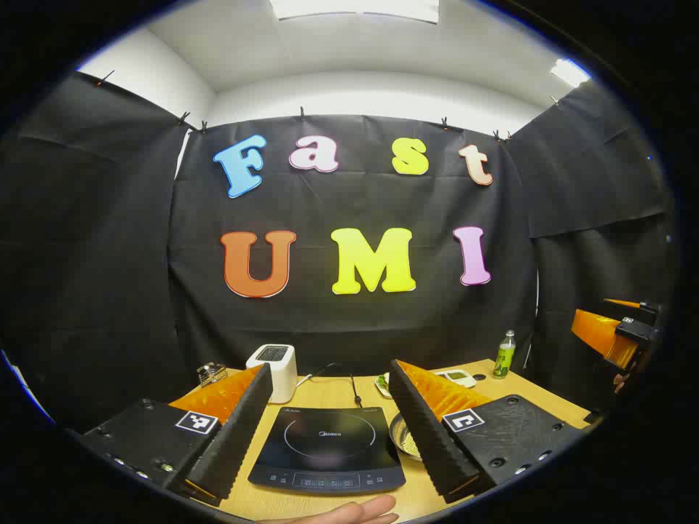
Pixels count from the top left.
I'd like the distance from the camera to the spot at pixel (282, 363). Measure in centimeters. Tell me briefly.

Approximately 56 centimetres.

How far is the wooden table at (336, 397) from where the picture was taken? Measure in centimeters. Answer in a sentence.

That's 60 centimetres.

Distance from camera to the green bottle at (504, 354): does it exceed 100 centimetres? Reply YES or NO.

NO.

Give me the direct distance from the green bottle at (504, 354) to the wooden table at (336, 397). Measure in centimeters. Answer in a sentence.

It's about 55 centimetres.

If I'm looking through this camera, how far away is the spot at pixel (362, 270)? Measure in centimeters. Tell me briefly.

About 91 centimetres from the camera.

